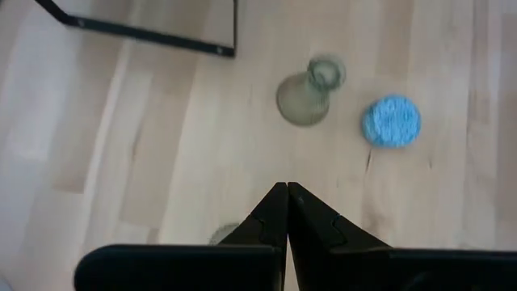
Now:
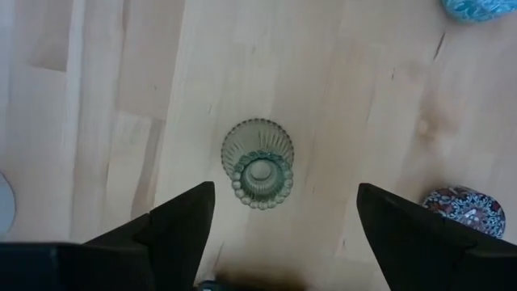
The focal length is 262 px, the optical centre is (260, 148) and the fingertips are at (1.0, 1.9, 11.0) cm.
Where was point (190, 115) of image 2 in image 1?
[181, 224]
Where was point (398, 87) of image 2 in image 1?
[344, 193]
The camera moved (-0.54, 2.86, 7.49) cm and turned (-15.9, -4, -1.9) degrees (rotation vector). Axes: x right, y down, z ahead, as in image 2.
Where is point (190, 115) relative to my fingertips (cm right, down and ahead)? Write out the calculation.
Same point in image 1: (181, 224)
Lens distortion: small
Without the rotation = (181, 224) rotated by (15.9, 4, 1.9) degrees = (202, 146)
Disparity in y = 146 - 115 = 31 px
Pixels from centre = 146 - 148 = -2 px
Depth = (focal length · move down - pixels from centre · move ahead) / disparity = (262 · 2.86 - (-2) · 7.49) / 31 = (749.32 - (-14.98)) / 31 = 764.3 / 31 = 24.7 cm
Right of the camera = (x - centre x) · depth / focal length = (190 - 260) · 24.7 / 262 = -6.6 cm
Down from the camera = (y - centre y) · depth / focal length = (115 - 148) · 24.7 / 262 = -3.1 cm
Offset = (right, down, depth) - fingertips = (-6.6, -3.1, 24.7) - (1.0, 1.9, 11.0) = (-7.6, -5.0, 13.7) cm
Would closing now pinch that exact spot? no
